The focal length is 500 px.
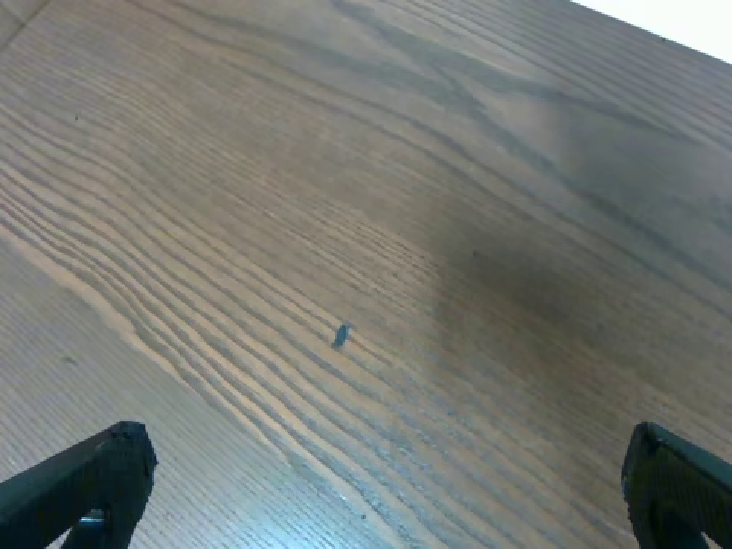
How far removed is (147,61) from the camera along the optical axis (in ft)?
1.231

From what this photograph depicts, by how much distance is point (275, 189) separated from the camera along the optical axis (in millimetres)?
326

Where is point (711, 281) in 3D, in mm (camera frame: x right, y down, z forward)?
(195, 4, 272)

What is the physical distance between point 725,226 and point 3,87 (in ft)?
1.676

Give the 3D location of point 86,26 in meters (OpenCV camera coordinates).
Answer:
(-0.221, -0.196, 0.394)

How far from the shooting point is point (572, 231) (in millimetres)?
292

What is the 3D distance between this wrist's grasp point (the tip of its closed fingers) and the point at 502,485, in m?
0.188

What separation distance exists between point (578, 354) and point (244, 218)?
217mm

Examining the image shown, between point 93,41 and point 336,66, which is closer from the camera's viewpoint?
point 336,66

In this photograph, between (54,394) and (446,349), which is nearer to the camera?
(446,349)

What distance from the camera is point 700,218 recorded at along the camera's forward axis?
0.285 meters

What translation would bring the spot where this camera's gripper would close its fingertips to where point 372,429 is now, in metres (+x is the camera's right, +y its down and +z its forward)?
(0.002, 0.051, 0.175)

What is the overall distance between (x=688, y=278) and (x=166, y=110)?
357 millimetres

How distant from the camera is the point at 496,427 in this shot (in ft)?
0.860

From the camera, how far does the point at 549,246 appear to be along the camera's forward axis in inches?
11.45

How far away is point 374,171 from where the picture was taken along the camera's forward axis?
1.053 feet

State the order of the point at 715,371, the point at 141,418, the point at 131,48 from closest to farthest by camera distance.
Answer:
the point at 715,371, the point at 141,418, the point at 131,48

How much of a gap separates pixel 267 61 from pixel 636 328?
0.993 ft

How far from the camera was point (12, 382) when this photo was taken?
12.01 inches

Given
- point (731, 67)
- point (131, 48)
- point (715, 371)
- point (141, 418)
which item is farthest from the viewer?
point (131, 48)

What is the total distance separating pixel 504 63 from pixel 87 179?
298mm

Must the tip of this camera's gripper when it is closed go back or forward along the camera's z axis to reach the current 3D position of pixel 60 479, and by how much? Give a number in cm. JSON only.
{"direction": "back", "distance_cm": 2.3}

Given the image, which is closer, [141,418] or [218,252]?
[141,418]

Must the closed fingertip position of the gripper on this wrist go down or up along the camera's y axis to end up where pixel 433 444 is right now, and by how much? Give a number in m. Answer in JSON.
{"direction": "down", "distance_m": 0.057}

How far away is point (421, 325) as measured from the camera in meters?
0.285

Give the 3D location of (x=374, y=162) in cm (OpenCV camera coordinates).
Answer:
(0.6, -7.3, 32.3)

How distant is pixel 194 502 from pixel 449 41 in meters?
0.335
